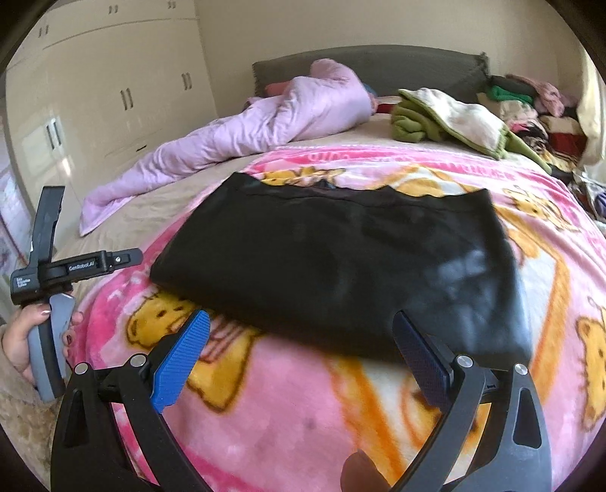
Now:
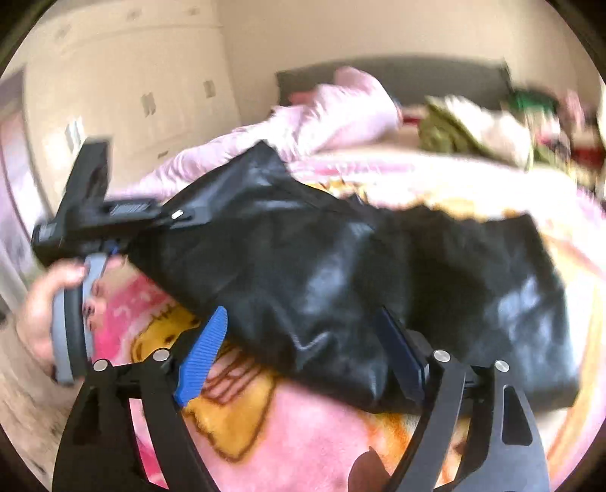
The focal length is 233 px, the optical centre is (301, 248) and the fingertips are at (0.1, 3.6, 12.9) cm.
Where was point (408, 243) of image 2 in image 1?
[370, 222]
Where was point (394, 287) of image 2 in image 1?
[354, 260]
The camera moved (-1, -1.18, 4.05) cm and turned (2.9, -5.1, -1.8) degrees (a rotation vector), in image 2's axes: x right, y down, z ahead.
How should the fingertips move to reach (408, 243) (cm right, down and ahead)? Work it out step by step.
In image 1: (370, 222)
Lens distortion: too large to triangulate
Depth by eye: about 22.6 cm
Right of the camera: about 11.2 cm
Down from the camera: about -0.4 cm
Offset = (right, down, depth) - fingertips = (11.2, -0.4, 22.6) - (0.1, 3.6, 12.9) = (11.1, -4.0, 9.7) cm
If I closed now, would that point be between the fingertips? no
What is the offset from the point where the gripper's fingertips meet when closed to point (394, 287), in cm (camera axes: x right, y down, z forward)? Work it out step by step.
In image 1: (354, 260)
Lens distortion: too large to triangulate
Depth by eye: about 18.9 cm
Right of the camera: about 8.1 cm
Down from the camera: about 3.5 cm
Offset = (right, down, depth) - fingertips = (8.1, 3.5, 18.9) - (0.1, 3.6, 12.9) = (8.0, -0.1, 6.0) cm
If I closed now, would that point be between the fingertips? no
